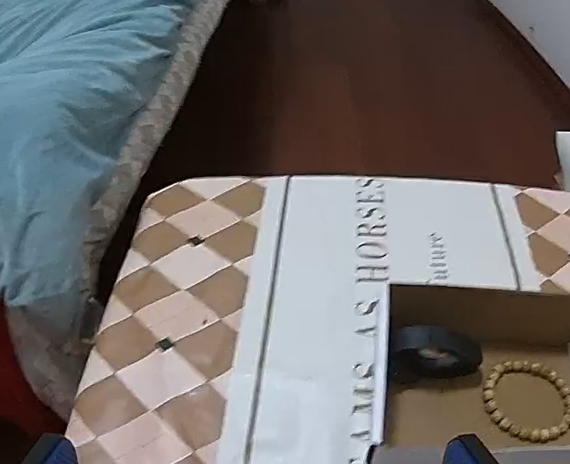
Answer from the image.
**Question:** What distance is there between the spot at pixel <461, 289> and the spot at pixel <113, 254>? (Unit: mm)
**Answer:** 477

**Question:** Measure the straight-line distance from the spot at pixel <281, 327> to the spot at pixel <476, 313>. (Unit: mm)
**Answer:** 160

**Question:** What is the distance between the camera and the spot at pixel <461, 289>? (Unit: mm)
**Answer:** 325

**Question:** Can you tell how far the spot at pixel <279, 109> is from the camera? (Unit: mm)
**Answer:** 1473

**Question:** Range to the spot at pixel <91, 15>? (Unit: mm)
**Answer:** 677

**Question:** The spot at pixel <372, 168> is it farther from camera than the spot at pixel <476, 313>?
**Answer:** yep

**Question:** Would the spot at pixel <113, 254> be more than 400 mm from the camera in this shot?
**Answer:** yep

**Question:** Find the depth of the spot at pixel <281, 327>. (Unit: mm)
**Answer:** 394

